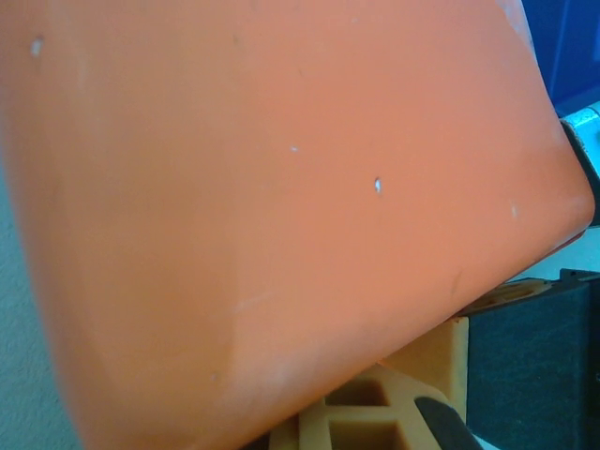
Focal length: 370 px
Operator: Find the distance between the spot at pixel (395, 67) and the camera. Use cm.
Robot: 8.2 centimeters.
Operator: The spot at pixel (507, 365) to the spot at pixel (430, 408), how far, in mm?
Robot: 70 millimeters.
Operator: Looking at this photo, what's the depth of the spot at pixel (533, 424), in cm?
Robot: 10.9 centimeters.
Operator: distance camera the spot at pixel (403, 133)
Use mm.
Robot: 78 millimeters.
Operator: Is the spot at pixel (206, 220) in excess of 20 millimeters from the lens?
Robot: Yep.
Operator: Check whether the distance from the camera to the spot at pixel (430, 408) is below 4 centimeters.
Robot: Nope.
